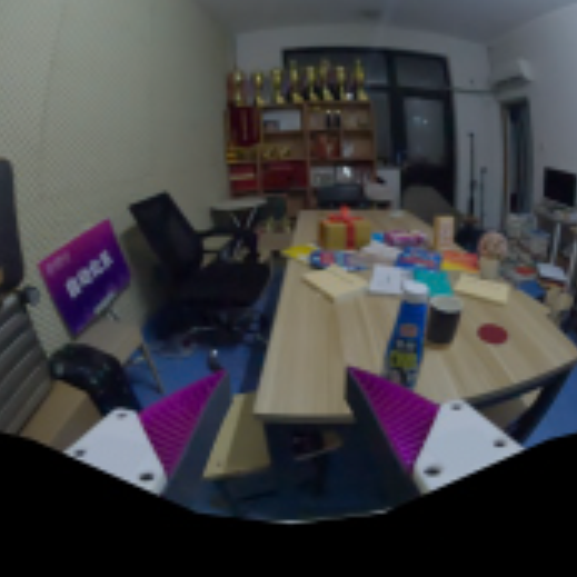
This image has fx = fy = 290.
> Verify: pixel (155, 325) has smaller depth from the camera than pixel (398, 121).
yes
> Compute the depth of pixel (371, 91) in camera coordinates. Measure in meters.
3.02
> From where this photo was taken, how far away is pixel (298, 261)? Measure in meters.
1.16
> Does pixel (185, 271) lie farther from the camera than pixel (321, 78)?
no
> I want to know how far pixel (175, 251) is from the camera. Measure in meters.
1.65
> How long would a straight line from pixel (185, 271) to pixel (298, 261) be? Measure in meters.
0.87
